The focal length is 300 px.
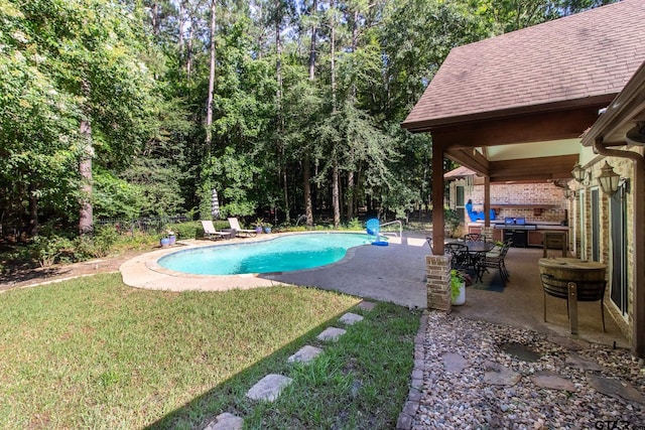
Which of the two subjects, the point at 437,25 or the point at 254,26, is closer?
the point at 437,25

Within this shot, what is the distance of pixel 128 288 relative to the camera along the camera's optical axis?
19.4 ft

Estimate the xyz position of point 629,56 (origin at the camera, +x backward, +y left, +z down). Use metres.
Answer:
(-3.72, -3.78, -1.95)

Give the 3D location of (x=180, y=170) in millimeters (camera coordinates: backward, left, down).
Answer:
(-17391, 8149, -2552)

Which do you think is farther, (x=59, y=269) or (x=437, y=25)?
(x=437, y=25)

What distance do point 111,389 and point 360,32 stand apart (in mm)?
21420

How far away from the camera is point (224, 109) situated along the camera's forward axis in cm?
1669

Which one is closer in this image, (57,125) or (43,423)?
(43,423)

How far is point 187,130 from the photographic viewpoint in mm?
17203

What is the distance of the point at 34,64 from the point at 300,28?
53.6 ft

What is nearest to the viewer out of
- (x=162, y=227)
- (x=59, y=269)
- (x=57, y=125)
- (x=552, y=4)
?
(x=57, y=125)

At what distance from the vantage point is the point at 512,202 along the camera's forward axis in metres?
11.7

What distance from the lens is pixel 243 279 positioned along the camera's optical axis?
6.54 meters

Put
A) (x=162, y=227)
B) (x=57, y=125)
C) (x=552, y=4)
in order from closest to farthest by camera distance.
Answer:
(x=57, y=125) → (x=162, y=227) → (x=552, y=4)

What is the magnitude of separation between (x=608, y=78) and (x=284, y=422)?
487 centimetres

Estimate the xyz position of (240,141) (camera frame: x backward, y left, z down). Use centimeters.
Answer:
(-1770, 481, -431)

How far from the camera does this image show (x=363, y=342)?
3426mm

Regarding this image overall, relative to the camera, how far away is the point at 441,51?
17.4m

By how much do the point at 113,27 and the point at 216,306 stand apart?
751 cm

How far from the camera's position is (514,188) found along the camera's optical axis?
11711 millimetres

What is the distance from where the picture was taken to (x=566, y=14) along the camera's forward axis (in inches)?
655

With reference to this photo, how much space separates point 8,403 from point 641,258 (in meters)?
5.98

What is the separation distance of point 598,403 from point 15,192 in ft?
52.5
